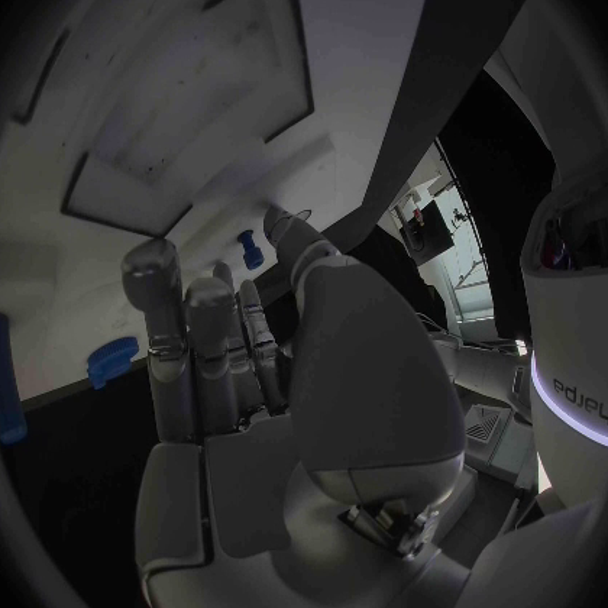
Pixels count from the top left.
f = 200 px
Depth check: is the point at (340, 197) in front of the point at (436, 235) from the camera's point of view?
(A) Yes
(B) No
A
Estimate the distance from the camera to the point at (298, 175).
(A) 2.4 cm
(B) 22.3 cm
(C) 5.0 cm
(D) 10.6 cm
D
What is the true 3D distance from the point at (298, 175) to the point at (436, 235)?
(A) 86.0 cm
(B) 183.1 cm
B
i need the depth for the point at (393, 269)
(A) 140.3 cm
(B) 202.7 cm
A
